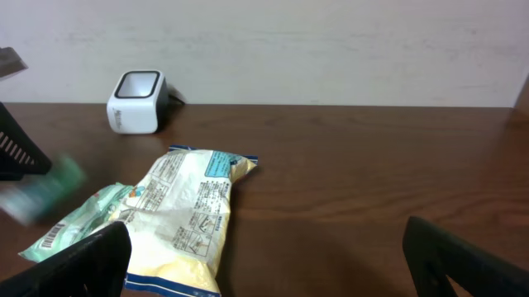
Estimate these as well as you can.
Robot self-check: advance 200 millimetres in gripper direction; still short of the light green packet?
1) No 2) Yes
1
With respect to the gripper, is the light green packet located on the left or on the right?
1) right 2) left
2
